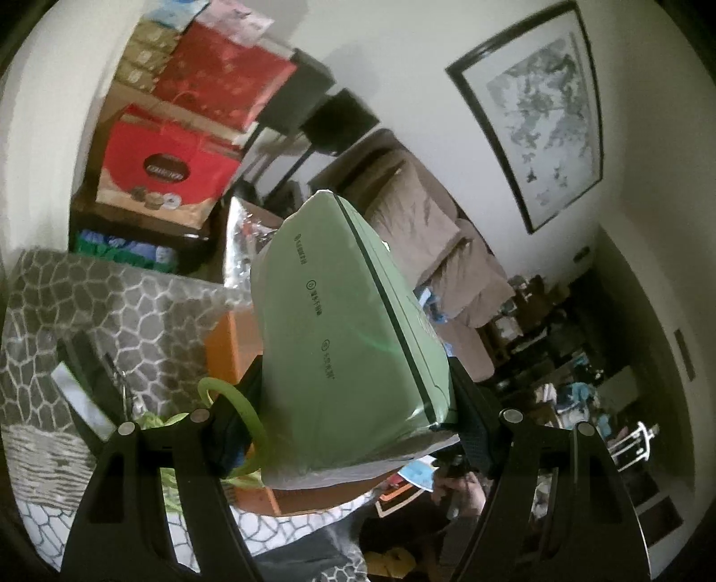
What is the distance between the camera and the spot at <390, 377>? Give it in centimetres.

7.7 cm

is the spot at <402, 106> closer than 47 cm to the camera

No

how far away is the spot at <438, 185> from the camera in this shot
Give it in centimetres.

122.4 cm

Of the two, the spot at <507, 338> and the spot at <254, 137>, which one is farther back?

The spot at <507, 338>

what is distance of the spot at <206, 263> to the camera
Give it in centimetres.

70.2 cm

